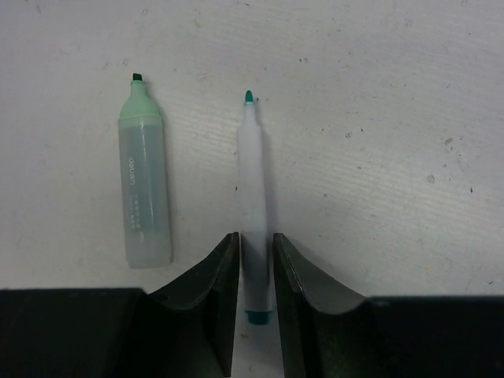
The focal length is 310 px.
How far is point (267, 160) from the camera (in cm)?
15.6
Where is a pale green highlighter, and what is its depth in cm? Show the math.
Position in the image: (147, 243)
Endpoints: (137, 74), (149, 267)
Apparent span = √((149 − 137)² + (267 − 74)²) = 193 px
Physical span ≈ 10.3 cm
Distance from the camera = focal length × physical span / apparent span = 310 × 10.3 / 193 = 16.5 cm
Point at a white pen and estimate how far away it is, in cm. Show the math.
Position in the image: (256, 259)
Endpoints: (245, 97), (260, 323)
Apparent span = √((260 − 245)² + (323 − 97)²) = 226 px
Physical span ≈ 11.2 cm
Distance from the camera = focal length × physical span / apparent span = 310 × 11.2 / 226 = 15.4 cm
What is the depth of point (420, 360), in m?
0.030
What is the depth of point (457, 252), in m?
0.137
